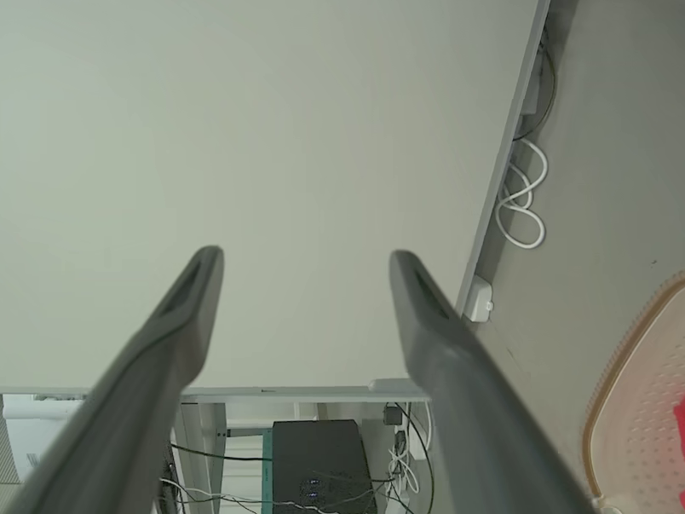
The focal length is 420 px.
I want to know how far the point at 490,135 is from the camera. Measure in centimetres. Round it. 75 centimetres
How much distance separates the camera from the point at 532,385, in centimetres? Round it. 81 centimetres
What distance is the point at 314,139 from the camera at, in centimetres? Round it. 71 centimetres
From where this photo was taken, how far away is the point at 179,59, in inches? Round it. 24 inches
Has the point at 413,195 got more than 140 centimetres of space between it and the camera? No
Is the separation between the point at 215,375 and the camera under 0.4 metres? No
